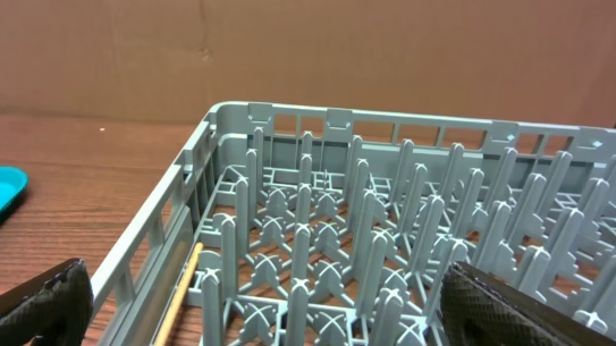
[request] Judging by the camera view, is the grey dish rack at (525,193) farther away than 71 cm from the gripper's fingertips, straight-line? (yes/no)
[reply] No
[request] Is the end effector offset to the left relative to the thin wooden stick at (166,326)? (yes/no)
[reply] No
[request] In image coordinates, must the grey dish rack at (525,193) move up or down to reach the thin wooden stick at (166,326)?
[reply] Down
